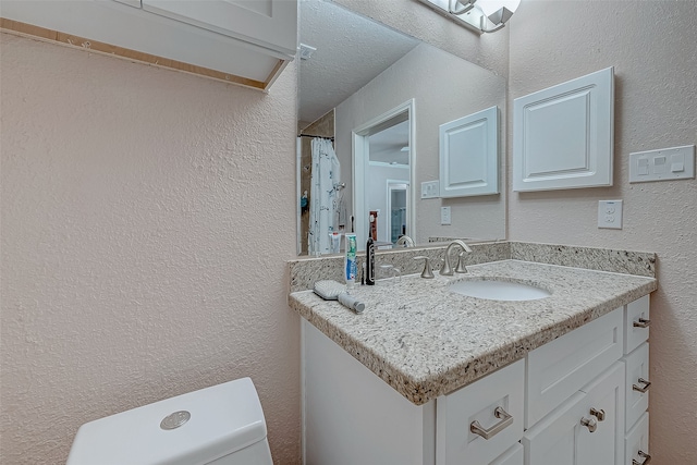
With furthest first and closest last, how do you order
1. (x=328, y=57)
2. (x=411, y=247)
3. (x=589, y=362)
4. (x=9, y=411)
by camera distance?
1. (x=411, y=247)
2. (x=328, y=57)
3. (x=589, y=362)
4. (x=9, y=411)

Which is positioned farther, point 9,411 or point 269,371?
point 269,371

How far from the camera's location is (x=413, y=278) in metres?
1.13

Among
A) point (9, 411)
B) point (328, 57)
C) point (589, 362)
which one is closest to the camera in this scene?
point (9, 411)

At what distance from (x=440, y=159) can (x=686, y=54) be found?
0.83 metres

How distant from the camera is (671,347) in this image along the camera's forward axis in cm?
105

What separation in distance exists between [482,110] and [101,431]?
1744mm

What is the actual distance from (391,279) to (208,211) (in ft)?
2.17

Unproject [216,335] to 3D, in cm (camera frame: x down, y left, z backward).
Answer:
(30, 38, -86)

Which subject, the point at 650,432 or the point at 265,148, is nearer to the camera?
the point at 265,148

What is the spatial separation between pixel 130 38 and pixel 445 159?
117 cm

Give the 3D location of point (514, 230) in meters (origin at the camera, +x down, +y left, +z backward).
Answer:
(-0.01, -0.85, -1.51)

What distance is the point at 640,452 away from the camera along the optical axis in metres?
1.06

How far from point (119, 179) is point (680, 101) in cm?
173

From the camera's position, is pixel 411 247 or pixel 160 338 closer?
pixel 160 338

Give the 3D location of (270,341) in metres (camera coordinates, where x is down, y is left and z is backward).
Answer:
(0.34, 0.25, -0.93)

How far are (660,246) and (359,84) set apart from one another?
1227 mm

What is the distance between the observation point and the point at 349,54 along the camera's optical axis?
1076mm

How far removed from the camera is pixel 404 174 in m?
1.24

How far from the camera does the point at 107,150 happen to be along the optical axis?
0.72 m

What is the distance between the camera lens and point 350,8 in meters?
1.02

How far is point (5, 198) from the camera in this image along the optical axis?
631 mm

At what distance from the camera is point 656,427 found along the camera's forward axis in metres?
1.08
